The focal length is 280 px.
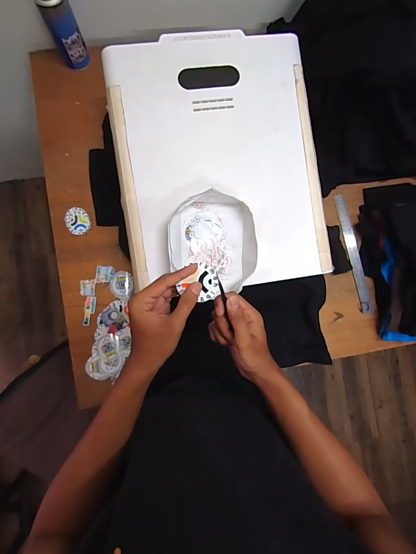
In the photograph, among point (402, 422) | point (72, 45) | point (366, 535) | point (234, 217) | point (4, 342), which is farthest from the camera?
point (402, 422)

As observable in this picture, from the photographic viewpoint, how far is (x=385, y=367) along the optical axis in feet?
5.096

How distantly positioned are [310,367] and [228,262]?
1241mm

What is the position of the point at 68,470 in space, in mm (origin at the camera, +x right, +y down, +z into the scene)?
(-166, 232, 334)

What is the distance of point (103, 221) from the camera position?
0.691 meters

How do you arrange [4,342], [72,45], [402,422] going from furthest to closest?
[402,422] → [4,342] → [72,45]

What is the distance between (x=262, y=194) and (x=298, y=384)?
1.278 m

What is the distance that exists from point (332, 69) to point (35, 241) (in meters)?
1.518

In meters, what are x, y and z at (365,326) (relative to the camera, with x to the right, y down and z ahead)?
(0.421, 0.133, 0.746)

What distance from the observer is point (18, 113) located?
5.314 feet

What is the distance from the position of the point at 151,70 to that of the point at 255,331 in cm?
54.3

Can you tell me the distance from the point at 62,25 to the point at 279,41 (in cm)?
48.0

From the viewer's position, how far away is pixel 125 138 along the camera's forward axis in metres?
0.544

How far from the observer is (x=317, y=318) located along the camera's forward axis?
72.0 centimetres

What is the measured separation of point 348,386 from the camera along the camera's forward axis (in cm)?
153.6

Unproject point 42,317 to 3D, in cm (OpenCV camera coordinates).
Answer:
(-87.6, 21.7, 148.2)

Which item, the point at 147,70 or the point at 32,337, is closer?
the point at 147,70

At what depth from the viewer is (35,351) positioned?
1.451m

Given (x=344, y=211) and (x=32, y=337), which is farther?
(x=32, y=337)

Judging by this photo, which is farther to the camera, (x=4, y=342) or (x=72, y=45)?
(x=4, y=342)

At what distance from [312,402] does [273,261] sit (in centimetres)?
128.2

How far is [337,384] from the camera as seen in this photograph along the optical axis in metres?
1.535

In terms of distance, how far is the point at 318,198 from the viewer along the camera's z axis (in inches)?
22.58
